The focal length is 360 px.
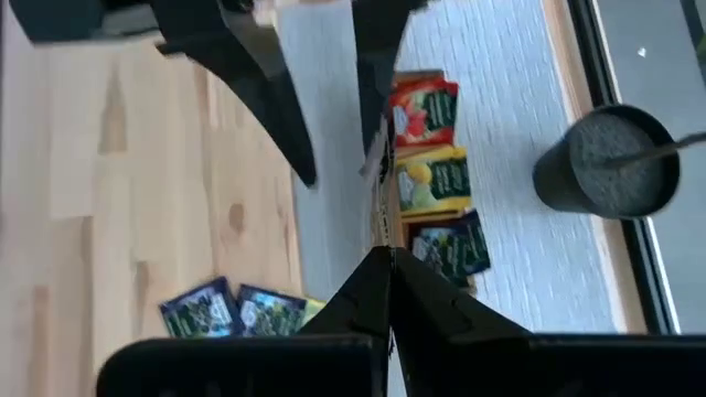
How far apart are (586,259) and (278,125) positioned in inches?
17.30

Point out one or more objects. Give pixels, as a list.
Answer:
- brown wooden tray [399, 228]

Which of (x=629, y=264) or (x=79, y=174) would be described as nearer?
(x=79, y=174)

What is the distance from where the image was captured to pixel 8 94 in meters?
0.40

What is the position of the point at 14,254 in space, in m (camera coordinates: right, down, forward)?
(-0.364, 0.059, 0.373)

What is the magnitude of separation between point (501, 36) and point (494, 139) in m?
0.15

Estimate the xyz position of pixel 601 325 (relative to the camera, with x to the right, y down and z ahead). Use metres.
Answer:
(0.291, 0.152, 0.422)

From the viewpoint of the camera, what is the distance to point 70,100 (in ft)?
1.33

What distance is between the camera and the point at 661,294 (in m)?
0.42

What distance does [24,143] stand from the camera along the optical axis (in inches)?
15.46

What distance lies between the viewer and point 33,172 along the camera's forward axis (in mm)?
389

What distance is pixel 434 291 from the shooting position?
0.241 ft

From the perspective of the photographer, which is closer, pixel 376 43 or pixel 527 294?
pixel 376 43

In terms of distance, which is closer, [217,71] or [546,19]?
[217,71]

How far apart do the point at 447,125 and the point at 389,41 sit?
0.26m

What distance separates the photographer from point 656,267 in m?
0.42

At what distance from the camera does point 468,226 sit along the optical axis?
14.11 inches

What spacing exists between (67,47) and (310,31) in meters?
0.29
